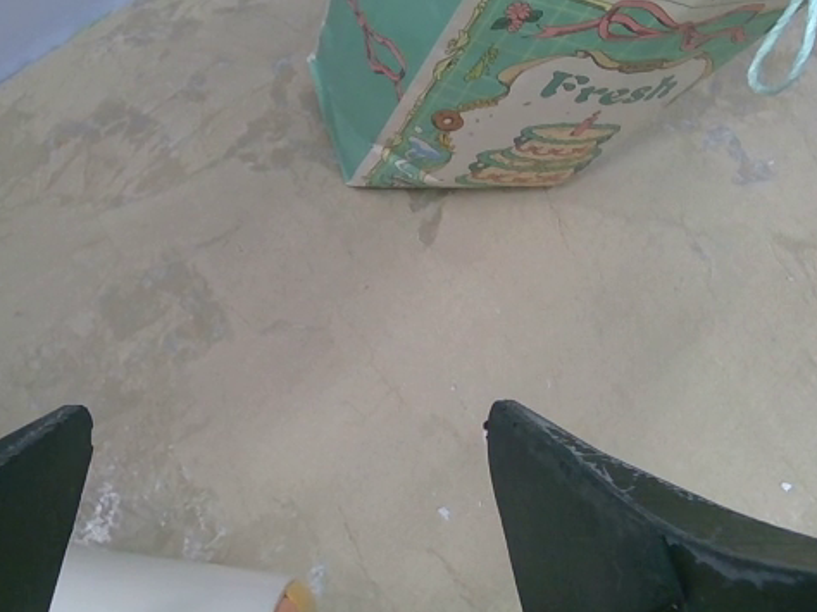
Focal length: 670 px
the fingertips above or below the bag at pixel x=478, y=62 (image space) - below
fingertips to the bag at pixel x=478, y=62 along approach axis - 25 centimeters
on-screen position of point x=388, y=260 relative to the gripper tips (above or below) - above
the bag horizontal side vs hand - right
